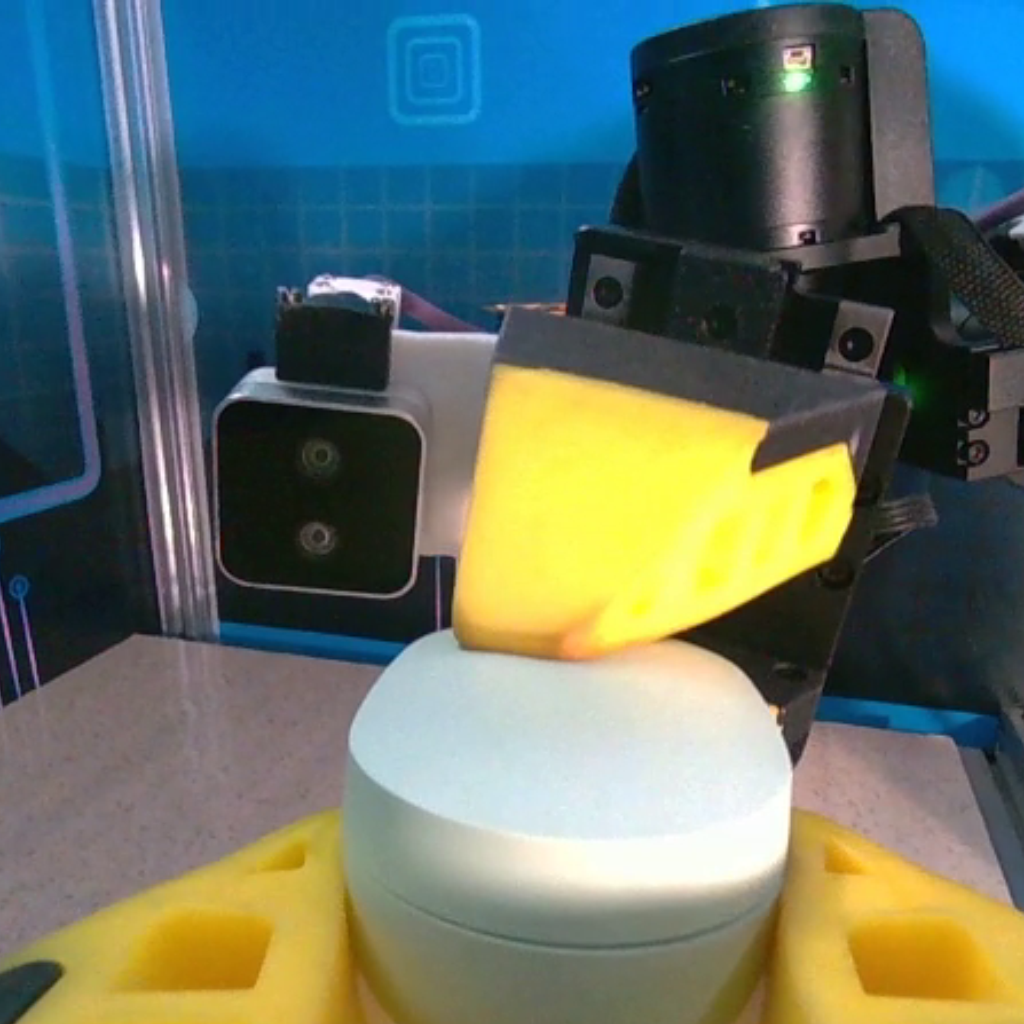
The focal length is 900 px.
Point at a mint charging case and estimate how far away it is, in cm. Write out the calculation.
Location: (564, 791)
Opposite edges: (341, 852), (785, 877)
Size in pixels = √((785 − 341)² + (877 − 852)²) = 445 px
Real size ≈ 3.7 cm
Depth = focal length × real size ÷ size in pixels = 900 × 3.7 ÷ 445 = 7.5 cm
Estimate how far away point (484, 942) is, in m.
0.066
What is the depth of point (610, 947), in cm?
6.5
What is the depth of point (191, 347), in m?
0.791
